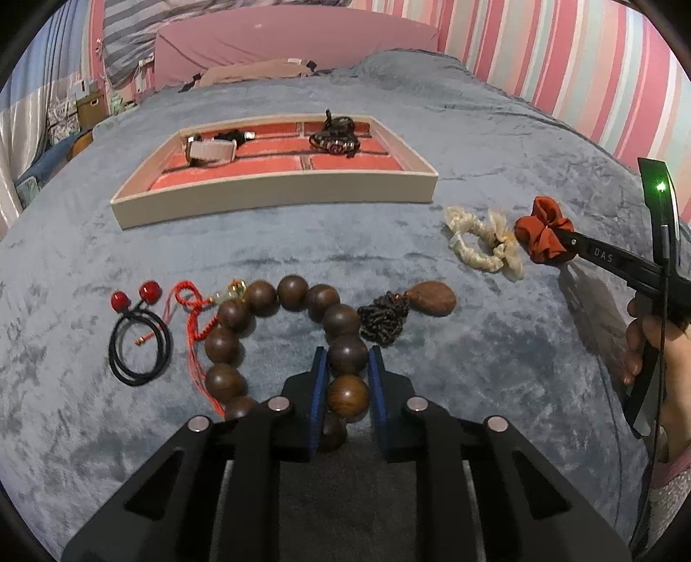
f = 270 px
closest to cam between point [210, 416] and point [300, 189]?
Answer:
point [210, 416]
closest to cam between point [274, 295] and point [517, 287]?
Answer:
point [274, 295]
closest to cam between point [391, 387] and point [330, 221]?
Answer:
point [391, 387]
From this vantage point, how far off is point [224, 274]? In millimeters, please. Leave out the unit.
Answer:
171
